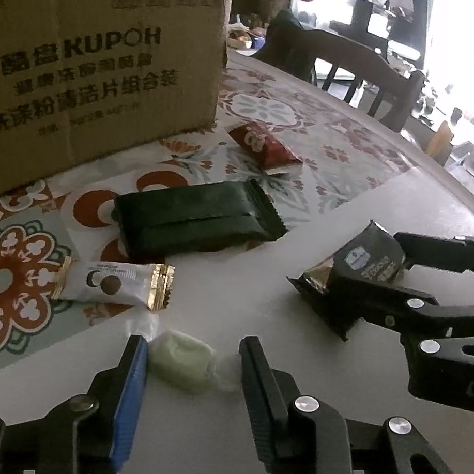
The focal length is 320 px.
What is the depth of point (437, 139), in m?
1.230
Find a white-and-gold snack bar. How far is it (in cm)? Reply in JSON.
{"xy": [115, 281], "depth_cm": 13.9}
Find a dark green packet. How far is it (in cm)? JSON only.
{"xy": [197, 218], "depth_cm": 16.9}
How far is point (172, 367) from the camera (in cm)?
11.5
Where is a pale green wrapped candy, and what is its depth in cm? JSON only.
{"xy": [180, 362], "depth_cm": 11.6}
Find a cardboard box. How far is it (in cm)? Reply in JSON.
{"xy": [63, 69], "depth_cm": 15.1}
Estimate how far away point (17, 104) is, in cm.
14.9
